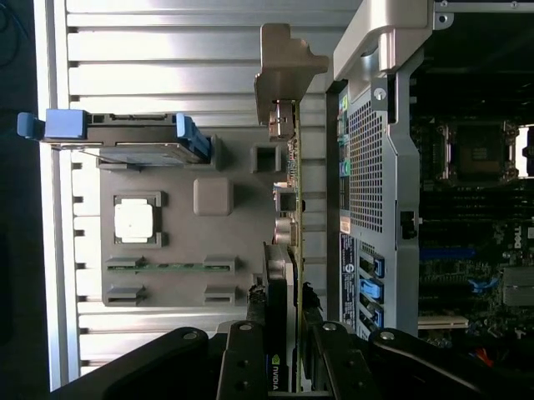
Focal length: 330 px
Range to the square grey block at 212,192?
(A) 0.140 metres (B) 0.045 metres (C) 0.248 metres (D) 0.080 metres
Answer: (C) 0.248 metres
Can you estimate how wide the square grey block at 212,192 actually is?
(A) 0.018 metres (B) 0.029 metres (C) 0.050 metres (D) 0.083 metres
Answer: (B) 0.029 metres
